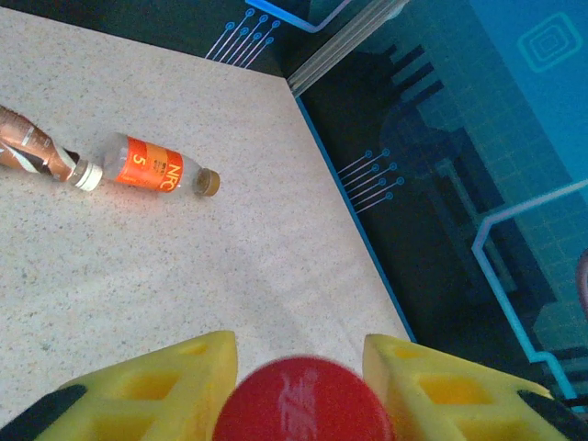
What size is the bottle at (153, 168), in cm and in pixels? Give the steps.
True span ~ 15.6 cm
Edges: (106, 153), (217, 189)
Span in pixels = sqrt((217 - 106)**2 + (189 - 153)**2) = 117 px
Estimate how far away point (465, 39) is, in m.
0.685
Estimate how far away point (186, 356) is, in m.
0.076
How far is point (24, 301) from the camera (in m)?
0.338
